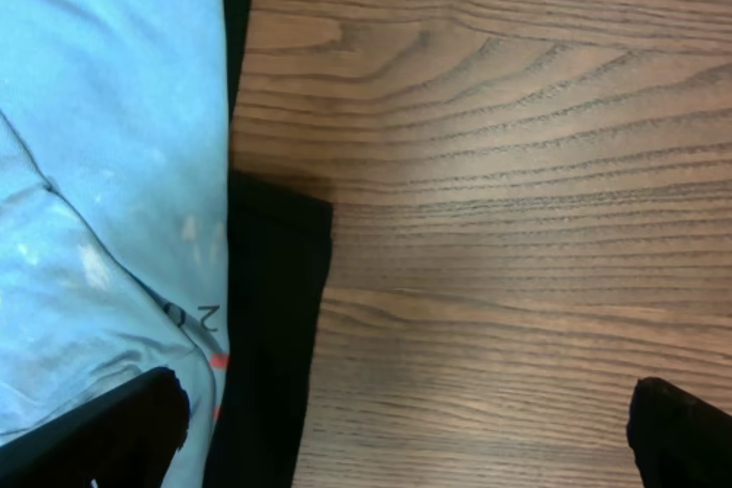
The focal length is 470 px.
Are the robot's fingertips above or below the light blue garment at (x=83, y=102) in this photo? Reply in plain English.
The robot's fingertips appear below the light blue garment at (x=83, y=102) in the photo.
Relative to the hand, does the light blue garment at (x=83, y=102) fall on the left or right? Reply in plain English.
Compared with the jaws, the light blue garment at (x=83, y=102) is off to the left.
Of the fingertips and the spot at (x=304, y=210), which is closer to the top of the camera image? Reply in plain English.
The spot at (x=304, y=210) is nearer the top of the camera image than the fingertips.
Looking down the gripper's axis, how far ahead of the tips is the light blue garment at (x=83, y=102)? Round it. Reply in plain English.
Counting only the direction the gripper points, the light blue garment at (x=83, y=102) is ahead of the jaw tips by 13 cm.
